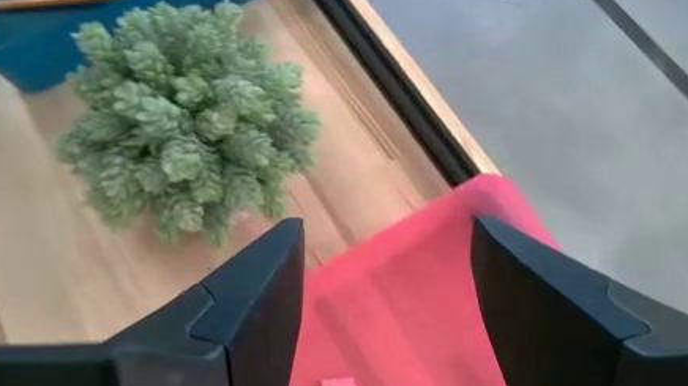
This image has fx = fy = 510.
Relative to the hand, does the pink bin at 447,325 fall on the left or right?
(a) left
(b) right
b
What forward advance puts the fingertips level with the pink bin at 447,325?
(a) 103 mm
(b) 201 mm
b
From the end effector's own viewpoint, up or down to point at the pink bin at 447,325?
(a) up
(b) down
b
